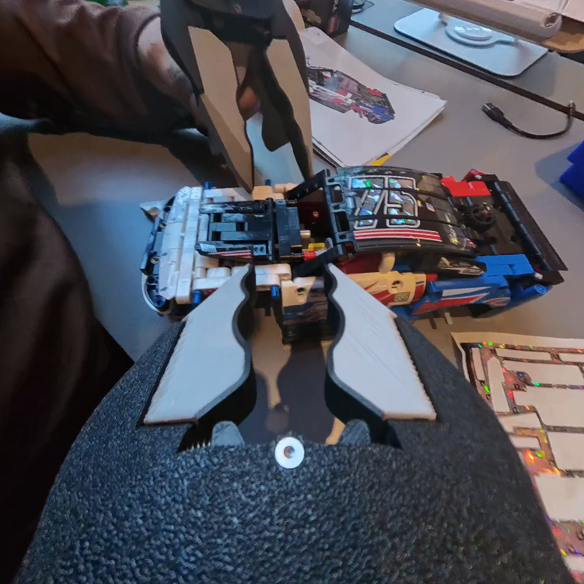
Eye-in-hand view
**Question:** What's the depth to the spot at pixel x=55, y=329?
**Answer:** 164 mm.

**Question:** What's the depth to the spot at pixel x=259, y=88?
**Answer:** 211 mm.

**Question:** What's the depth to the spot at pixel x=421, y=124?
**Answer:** 317 mm.

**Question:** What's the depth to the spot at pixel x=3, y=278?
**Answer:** 154 mm.

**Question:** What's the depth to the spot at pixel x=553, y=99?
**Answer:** 361 mm.

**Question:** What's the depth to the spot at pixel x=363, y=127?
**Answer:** 310 mm.

